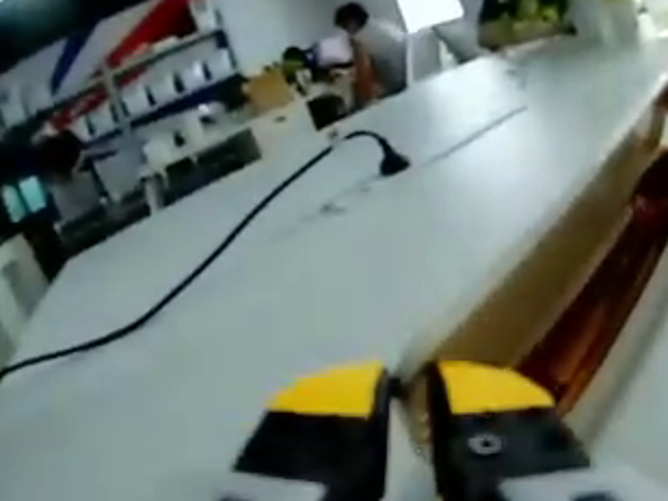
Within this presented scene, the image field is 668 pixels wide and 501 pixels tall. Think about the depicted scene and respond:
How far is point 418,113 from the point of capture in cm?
78.7

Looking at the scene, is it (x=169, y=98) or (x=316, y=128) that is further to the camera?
(x=169, y=98)

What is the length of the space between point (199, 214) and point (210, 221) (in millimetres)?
84

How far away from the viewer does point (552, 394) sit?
0.483 ft

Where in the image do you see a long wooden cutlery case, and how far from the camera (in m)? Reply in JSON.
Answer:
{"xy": [524, 301], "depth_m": 0.158}

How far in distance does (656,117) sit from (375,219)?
0.827 feet

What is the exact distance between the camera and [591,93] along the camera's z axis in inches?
18.46

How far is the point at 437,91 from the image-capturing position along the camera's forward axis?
919mm

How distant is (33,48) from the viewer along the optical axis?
3.78 m

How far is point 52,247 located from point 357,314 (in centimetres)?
388.6

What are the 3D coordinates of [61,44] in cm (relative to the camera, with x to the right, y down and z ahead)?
(-307.9, -199.5, 390.1)

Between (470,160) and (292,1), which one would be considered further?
(292,1)

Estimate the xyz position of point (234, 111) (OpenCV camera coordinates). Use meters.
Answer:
(-0.717, -0.941, 3.012)

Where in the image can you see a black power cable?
(215, 260)

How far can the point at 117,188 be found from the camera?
12.239ft

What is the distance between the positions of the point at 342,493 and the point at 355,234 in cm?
33.1

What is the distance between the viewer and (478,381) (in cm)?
9.6

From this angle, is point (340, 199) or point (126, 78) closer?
point (340, 199)

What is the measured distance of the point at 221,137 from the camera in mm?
2770
